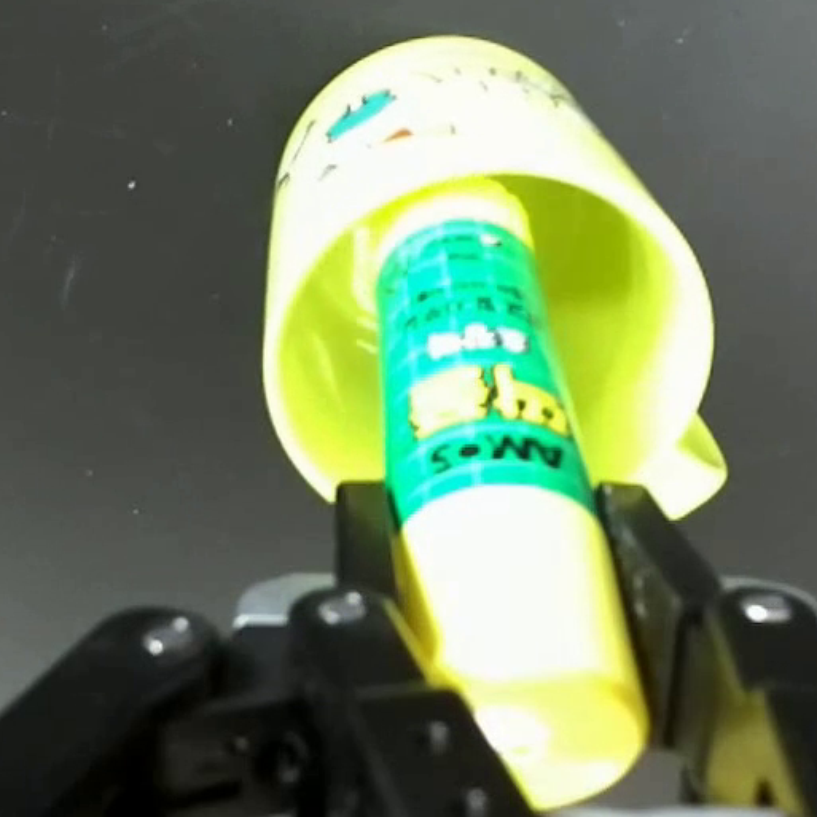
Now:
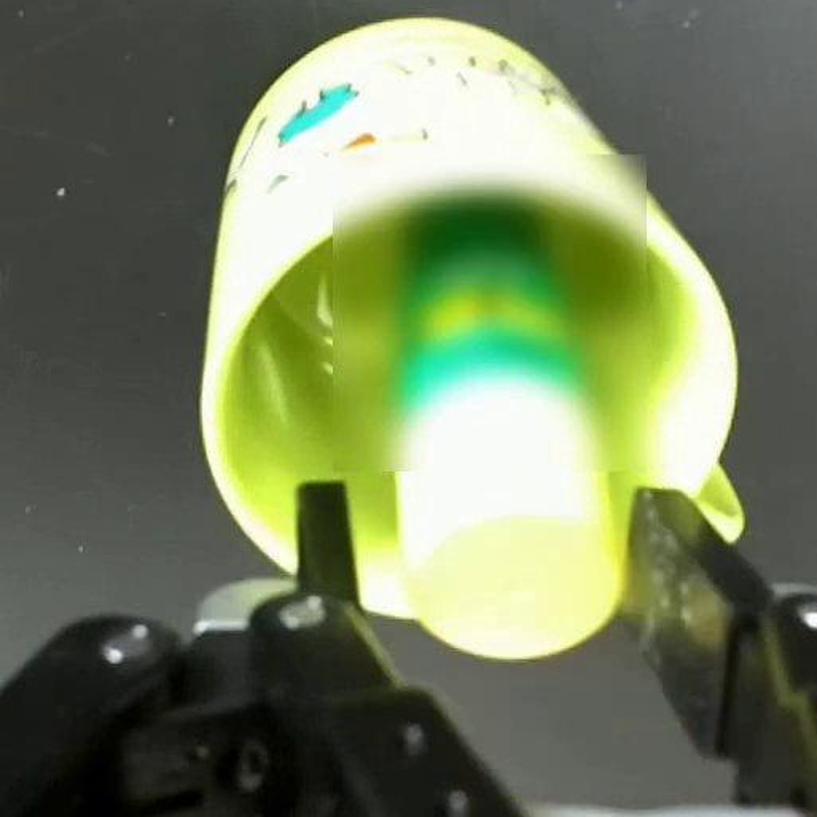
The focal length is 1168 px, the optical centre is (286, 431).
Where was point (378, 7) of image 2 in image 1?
[412, 25]
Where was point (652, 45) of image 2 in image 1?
[649, 59]
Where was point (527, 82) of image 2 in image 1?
[539, 89]
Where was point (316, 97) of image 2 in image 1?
[359, 102]
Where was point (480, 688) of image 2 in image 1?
hidden
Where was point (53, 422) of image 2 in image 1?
[116, 393]
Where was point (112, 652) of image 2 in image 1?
on the gripper
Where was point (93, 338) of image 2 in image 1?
[154, 316]
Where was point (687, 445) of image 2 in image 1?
[675, 386]
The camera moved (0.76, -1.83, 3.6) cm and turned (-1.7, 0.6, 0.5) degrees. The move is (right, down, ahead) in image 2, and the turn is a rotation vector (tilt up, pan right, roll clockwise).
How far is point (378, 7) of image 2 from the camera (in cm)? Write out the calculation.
Match in image 1: (412, 25)
Lens distortion: small
With the camera's turn undone = (412, 25) rotated by (1.7, -0.6, -0.5) degrees = (397, -15)
Shift in y = -15 - 7 = -22 px
Pixels from centre = -15 - 431 = -446 px
Depth = (focal length * move down - pixels from centre * move ahead) / shift = (1168 * (-1.83) - (-446) * 3.6) / (-22) = (-2137.44 - (-1605.6)) / (-22) = -531.84 / (-22) = 24.2 cm
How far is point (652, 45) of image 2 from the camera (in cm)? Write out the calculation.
Match in image 1: (649, 59)
Lens distortion: small
With the camera's turn undone = (649, 59) rotated by (1.7, -0.6, -0.5) degrees = (636, 19)
Shift in y = 19 - 45 = -26 px
Pixels from centre = 19 - 431 = -412 px
Depth = (focal length * move down - pixels from centre * move ahead) / shift = (1168 * (-1.83) - (-412) * 3.6) / (-26) = (-2137.44 - (-1483.2)) / (-26) = -654.24 / (-26) = 25.2 cm
